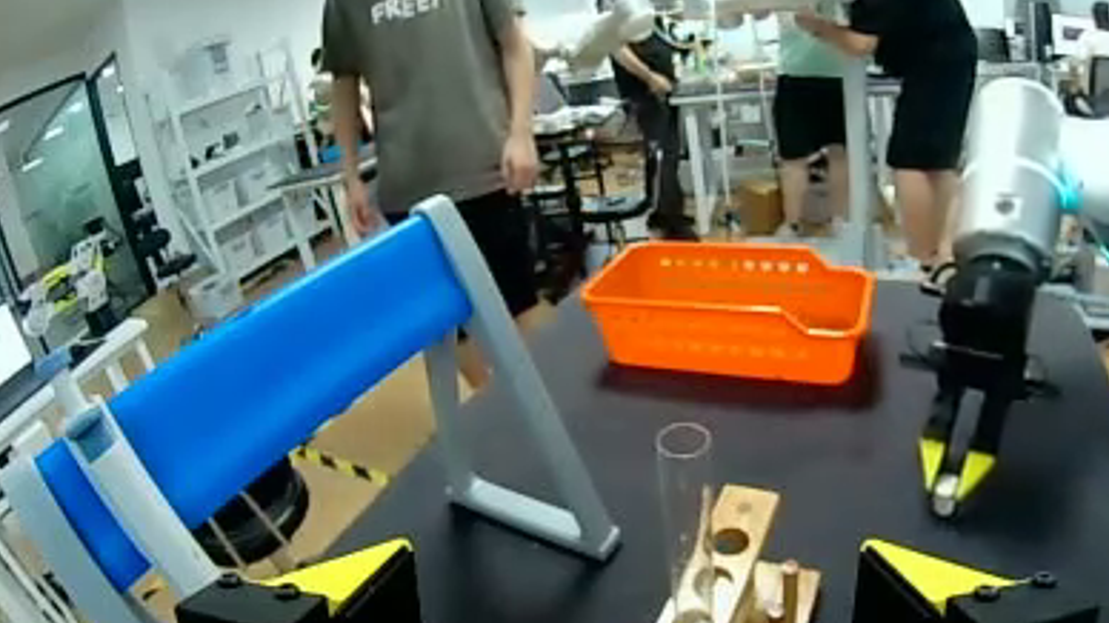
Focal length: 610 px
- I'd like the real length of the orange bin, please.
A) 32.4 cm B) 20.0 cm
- A
